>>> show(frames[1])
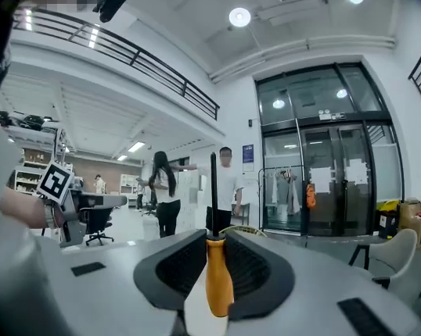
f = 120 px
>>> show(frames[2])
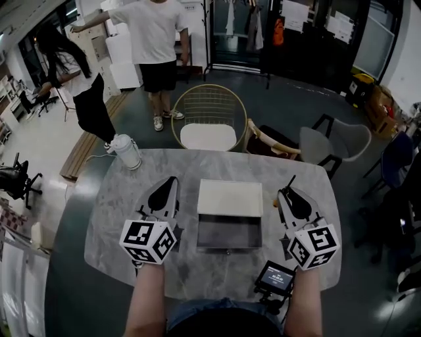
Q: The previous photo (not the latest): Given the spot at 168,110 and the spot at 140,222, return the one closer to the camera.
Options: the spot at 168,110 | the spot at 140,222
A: the spot at 168,110
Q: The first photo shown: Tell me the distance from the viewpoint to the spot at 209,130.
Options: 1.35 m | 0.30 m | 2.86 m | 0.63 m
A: 2.86 m
